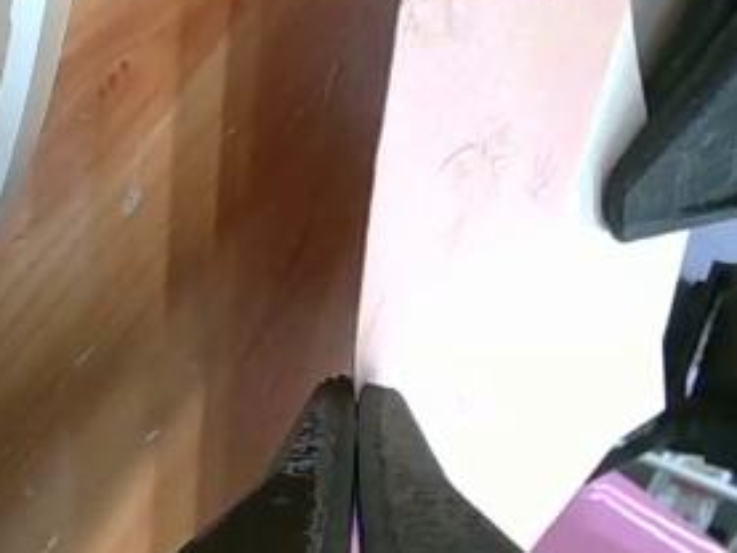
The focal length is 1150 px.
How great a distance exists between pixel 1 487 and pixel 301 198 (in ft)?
0.23

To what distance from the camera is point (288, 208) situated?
163mm

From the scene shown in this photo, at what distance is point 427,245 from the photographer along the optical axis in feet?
0.47

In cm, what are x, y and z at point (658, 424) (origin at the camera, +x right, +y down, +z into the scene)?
(12.2, 6.2, 48.5)

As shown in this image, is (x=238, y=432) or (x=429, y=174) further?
(x=238, y=432)

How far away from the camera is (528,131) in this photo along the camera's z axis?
0.537 feet

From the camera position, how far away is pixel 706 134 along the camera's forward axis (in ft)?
0.68

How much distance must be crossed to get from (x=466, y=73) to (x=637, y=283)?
104mm

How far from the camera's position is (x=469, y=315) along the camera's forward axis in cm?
16.3

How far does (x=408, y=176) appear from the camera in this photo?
5.34 inches

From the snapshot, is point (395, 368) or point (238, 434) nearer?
point (395, 368)

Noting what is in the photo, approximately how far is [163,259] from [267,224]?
1.22 inches

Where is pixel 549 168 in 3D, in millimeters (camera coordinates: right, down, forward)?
(27, -16, 176)

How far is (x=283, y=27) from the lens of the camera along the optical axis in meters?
0.14

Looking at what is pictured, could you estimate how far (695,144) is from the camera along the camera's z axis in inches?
8.20

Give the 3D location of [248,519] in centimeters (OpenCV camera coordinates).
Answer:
(-1.0, 2.1, 9.8)

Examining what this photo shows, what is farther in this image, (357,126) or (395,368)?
(357,126)

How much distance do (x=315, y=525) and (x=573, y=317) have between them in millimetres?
117

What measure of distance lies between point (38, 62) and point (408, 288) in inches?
2.61

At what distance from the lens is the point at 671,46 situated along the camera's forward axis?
0.21m

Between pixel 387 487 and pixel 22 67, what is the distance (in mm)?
48
